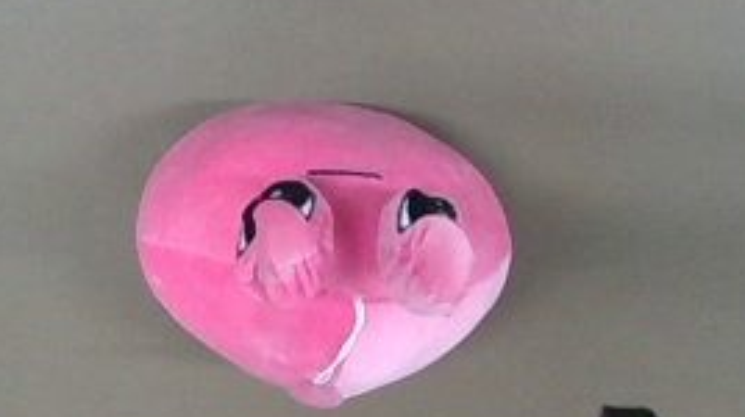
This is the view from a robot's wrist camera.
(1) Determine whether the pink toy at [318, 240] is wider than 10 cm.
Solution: yes
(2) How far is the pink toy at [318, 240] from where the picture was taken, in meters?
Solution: 0.45
